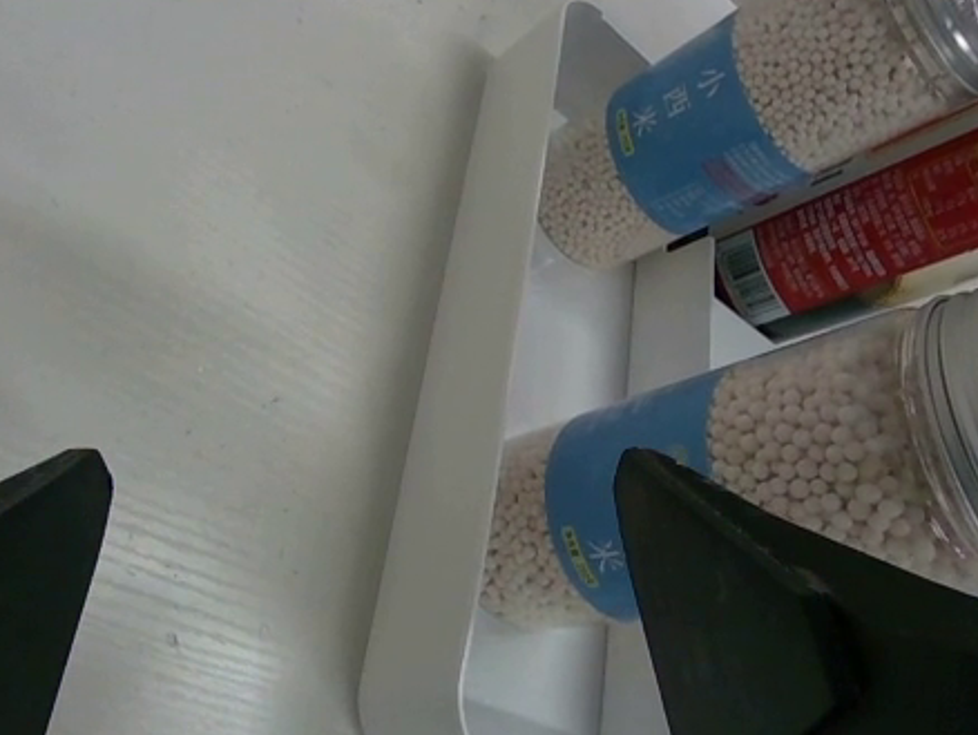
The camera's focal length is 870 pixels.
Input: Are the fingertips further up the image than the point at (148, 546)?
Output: yes
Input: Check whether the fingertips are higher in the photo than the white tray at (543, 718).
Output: yes
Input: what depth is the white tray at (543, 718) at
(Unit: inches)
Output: 10.3
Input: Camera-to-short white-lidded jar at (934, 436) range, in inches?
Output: 6.2
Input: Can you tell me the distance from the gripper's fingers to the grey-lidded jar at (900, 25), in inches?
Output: 7.9
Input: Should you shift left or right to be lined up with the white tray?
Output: right
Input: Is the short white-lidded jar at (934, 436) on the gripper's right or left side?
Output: right
